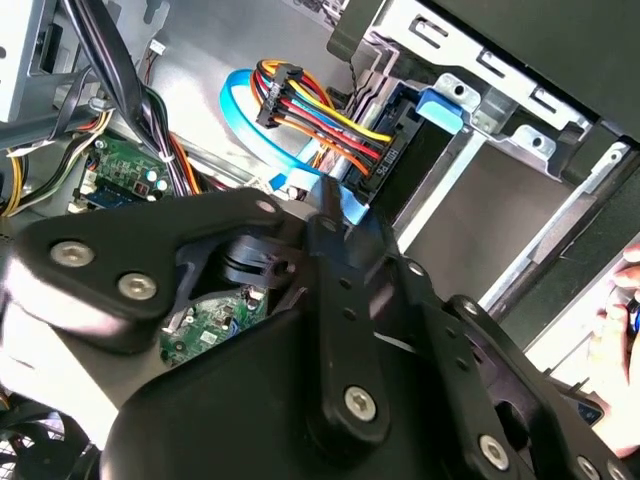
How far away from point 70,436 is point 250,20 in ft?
1.139

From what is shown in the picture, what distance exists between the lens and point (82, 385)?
0.206 ft

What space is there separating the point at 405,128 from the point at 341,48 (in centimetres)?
4.0

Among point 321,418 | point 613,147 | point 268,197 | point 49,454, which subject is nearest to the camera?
point 321,418

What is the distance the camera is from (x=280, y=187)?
0.866ft

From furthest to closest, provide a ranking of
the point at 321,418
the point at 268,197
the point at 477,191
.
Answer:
1. the point at 477,191
2. the point at 268,197
3. the point at 321,418

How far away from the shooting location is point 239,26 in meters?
0.271

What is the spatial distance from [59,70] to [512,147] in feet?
0.965

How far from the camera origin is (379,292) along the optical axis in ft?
0.399

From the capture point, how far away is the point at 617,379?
35.6cm

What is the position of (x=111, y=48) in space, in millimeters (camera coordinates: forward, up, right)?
(166, 80, -88)

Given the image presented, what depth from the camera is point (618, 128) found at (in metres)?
0.128

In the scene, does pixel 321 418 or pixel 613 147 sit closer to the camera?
pixel 321 418

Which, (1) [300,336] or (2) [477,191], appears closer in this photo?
(1) [300,336]

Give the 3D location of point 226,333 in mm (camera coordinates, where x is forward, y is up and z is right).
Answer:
(357, -87, -83)

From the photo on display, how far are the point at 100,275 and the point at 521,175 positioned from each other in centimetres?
20.7

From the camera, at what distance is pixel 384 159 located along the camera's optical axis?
0.469ft

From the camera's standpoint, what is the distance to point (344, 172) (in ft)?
0.535

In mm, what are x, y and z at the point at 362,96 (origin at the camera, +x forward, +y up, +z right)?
(213, 76, 24)

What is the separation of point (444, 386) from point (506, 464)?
0.016 m

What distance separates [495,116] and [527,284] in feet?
0.215

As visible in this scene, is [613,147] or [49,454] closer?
[613,147]

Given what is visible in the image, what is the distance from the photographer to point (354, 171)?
0.163m
